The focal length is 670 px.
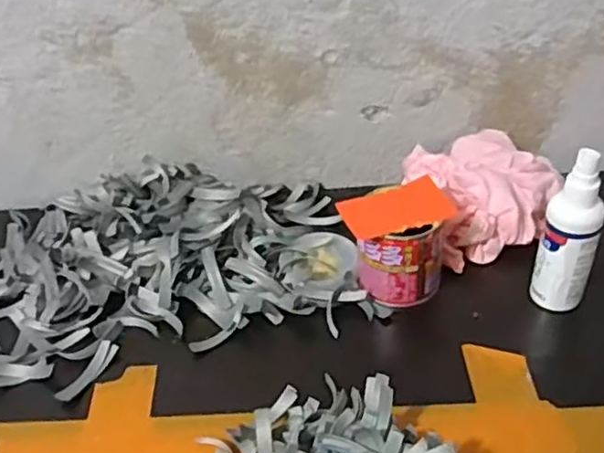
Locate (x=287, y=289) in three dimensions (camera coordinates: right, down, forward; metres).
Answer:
(-0.011, 0.050, 0.524)

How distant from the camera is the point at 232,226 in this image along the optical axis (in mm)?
558

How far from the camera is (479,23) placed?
0.559 meters

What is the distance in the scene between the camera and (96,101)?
60.0 centimetres

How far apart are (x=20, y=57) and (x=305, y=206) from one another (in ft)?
0.873

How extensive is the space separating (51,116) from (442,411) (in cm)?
41.9

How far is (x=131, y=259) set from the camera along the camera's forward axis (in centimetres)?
55.2

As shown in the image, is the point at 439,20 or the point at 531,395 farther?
the point at 439,20

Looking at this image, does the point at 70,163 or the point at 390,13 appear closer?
the point at 390,13

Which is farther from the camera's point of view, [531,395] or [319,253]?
[319,253]

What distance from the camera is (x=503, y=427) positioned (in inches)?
16.49

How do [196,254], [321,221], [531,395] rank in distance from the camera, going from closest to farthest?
1. [531,395]
2. [196,254]
3. [321,221]

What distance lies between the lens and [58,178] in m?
0.642

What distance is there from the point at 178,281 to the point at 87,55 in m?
0.203

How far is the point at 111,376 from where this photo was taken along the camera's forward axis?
48.3 cm

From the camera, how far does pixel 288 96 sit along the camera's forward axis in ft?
1.955

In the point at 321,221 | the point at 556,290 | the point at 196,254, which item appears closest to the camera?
the point at 556,290

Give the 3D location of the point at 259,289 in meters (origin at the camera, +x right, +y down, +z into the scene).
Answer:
(-0.032, 0.051, 0.524)

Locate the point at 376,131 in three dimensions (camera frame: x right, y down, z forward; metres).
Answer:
(0.069, -0.085, 0.617)

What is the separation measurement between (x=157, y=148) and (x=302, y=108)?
13.7 centimetres

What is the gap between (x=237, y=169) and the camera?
0.635 m

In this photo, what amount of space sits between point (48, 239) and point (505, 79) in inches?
16.59

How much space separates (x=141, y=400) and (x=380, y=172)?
309 mm
